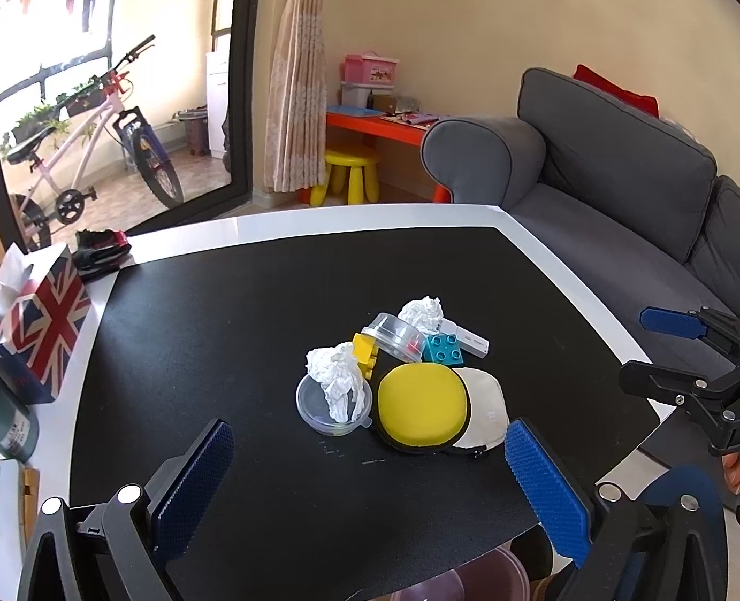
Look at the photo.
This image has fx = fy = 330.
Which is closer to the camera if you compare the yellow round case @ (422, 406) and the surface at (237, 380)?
the yellow round case @ (422, 406)
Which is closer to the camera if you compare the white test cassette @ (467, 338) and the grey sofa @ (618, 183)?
the white test cassette
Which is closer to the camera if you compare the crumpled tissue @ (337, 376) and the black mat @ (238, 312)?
the crumpled tissue
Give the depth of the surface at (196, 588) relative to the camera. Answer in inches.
approximately 5.3 inches
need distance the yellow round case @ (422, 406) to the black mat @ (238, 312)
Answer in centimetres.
approximately 22.4 centimetres
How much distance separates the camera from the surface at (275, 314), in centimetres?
approximately 34.7 centimetres
